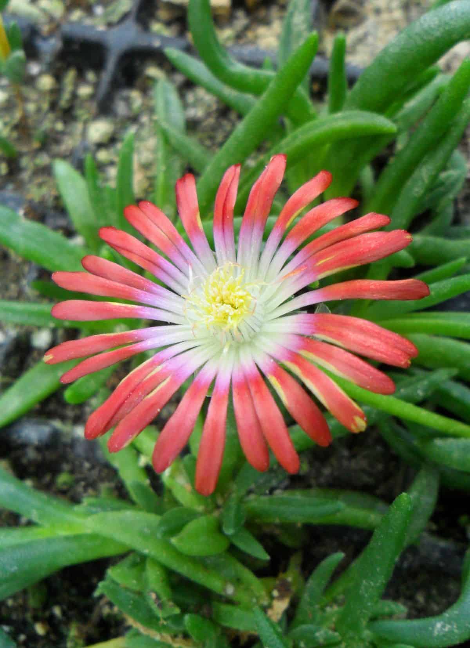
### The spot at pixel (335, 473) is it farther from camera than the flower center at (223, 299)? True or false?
true

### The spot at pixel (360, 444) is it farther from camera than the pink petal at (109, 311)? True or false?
true

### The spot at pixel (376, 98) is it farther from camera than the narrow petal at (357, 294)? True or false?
true

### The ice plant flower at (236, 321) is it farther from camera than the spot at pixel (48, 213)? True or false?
false

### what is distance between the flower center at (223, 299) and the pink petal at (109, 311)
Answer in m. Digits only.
0.016

